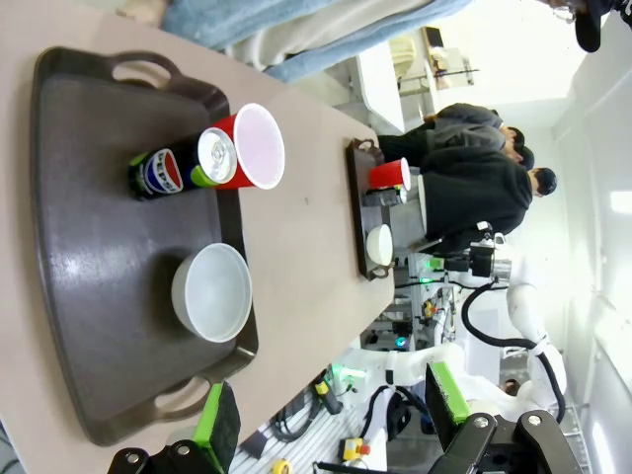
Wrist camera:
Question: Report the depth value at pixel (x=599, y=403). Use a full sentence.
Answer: The z-distance from the camera to pixel (x=599, y=403) is 235.7 cm.

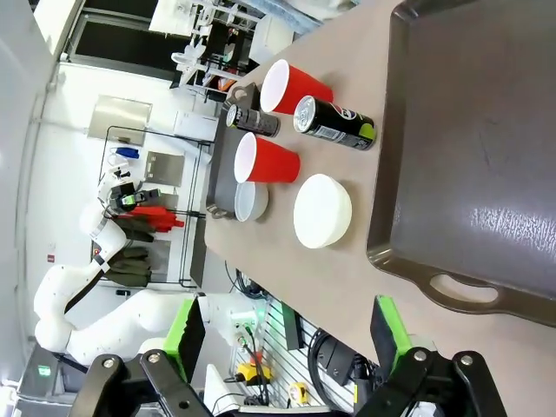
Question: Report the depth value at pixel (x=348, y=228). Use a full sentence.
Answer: The z-distance from the camera to pixel (x=348, y=228) is 47.4 cm.

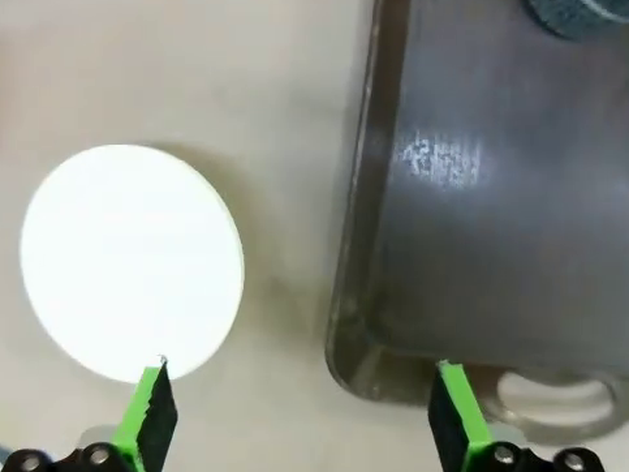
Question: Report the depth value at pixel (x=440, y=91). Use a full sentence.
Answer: The z-distance from the camera to pixel (x=440, y=91) is 22.3 cm.

